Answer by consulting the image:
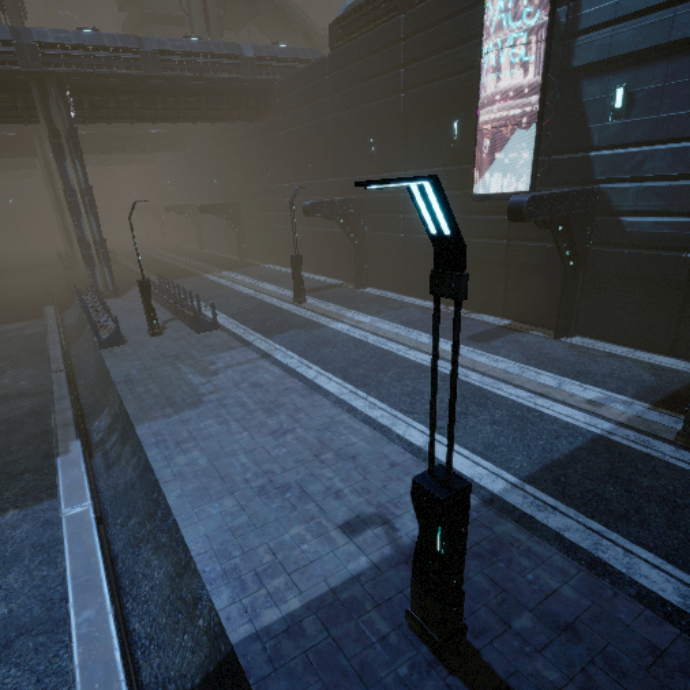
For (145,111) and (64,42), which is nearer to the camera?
(64,42)

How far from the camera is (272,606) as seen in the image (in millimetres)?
6133

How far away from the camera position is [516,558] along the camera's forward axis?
22.6ft

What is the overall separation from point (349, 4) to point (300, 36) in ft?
78.4

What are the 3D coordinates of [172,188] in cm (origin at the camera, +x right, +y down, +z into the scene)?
(-2208, -1961, 5566)

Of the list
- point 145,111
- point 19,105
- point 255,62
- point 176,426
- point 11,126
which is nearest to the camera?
point 176,426

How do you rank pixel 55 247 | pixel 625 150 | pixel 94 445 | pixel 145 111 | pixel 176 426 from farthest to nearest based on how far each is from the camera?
pixel 55 247
pixel 145 111
pixel 625 150
pixel 94 445
pixel 176 426

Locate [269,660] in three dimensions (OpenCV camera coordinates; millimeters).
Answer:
(-997, 4156, 5365)

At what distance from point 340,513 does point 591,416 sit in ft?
22.8

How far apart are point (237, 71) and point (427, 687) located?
32.2 m

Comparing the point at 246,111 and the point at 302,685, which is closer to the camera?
the point at 302,685

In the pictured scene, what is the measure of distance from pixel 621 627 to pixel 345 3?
27574mm

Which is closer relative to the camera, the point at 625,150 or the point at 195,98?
the point at 625,150

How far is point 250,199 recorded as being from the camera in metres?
37.0

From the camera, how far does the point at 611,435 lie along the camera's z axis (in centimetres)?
1015

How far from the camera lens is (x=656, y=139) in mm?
13575

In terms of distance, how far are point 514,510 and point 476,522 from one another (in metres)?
0.81

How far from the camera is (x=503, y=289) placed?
18.6 meters

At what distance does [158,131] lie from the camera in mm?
43867

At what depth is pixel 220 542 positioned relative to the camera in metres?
7.36

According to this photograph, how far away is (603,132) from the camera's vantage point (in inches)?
572

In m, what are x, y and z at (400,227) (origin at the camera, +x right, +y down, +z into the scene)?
(2.66, -5.76, 22.52)

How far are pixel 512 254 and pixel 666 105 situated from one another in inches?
234
